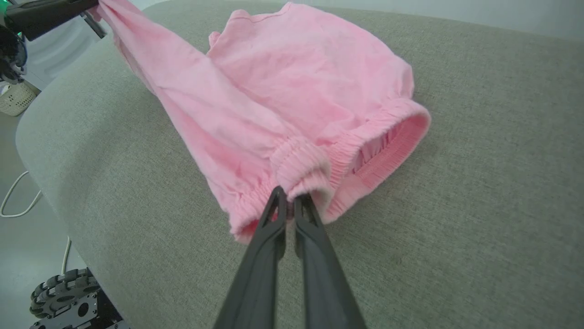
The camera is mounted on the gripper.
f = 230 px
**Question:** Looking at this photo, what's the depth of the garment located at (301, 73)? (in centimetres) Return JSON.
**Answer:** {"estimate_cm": 24.6}

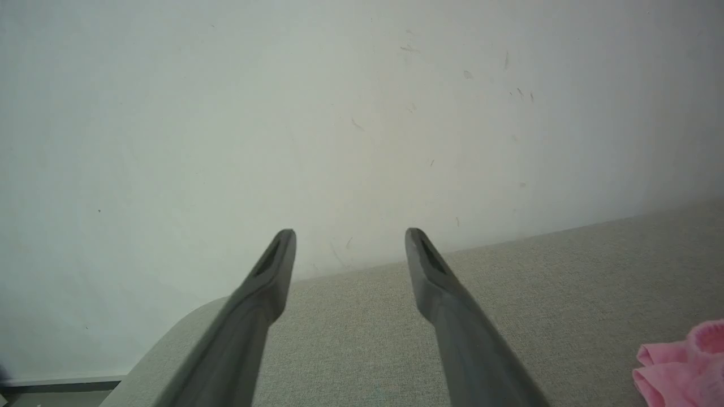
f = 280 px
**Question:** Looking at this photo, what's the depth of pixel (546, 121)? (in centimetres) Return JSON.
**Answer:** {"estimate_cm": 45.5}

